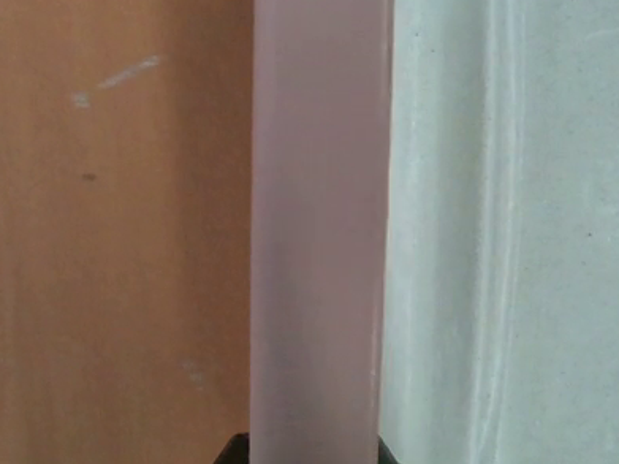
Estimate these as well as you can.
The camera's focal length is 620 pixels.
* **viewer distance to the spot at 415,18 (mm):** 134
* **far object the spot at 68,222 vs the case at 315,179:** spot at 68,222
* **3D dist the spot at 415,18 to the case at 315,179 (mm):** 83
